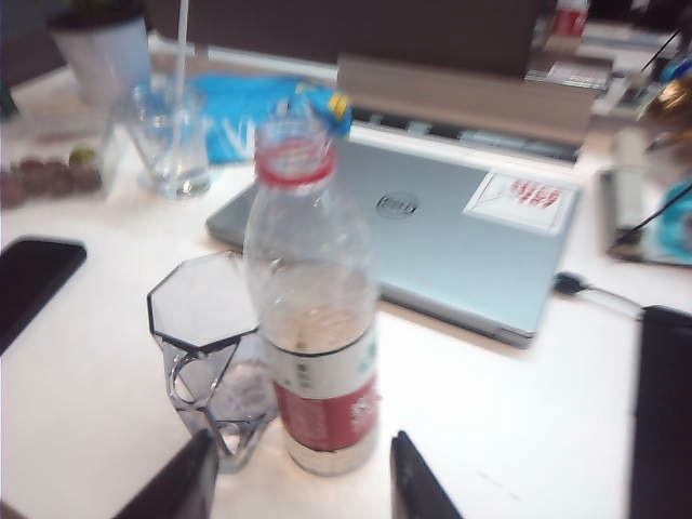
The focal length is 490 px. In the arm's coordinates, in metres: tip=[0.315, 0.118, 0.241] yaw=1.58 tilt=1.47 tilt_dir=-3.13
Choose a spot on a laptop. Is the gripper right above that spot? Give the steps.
Laptop: at (467, 238)
Where the gripper would land: below the image
Error right in the image ≈ 0.109 m
Error up in the image ≈ 0.322 m
Image right, in the arm's axes = (cos(yaw), sin(yaw)) = (cos(1.58), sin(1.58)) = (-0.009, 1.000)
Image up, in the arm's axes = (-sin(yaw), cos(yaw)) = (-1.000, -0.009)
Move = error right × image right + error up × image up = 0.109 × (-0.009, 1.000) + 0.322 × (-1.000, -0.009) = (-0.323, 0.106) m
Target = tip + move = (0.315, 0.118) + (-0.323, 0.106) = (-0.008, 0.224) m
Length of the move = √((-0.323)² + 0.106²) = 0.340 m
Lined up (within 0.02 m)? 0.340 ≥ 0.02, so no
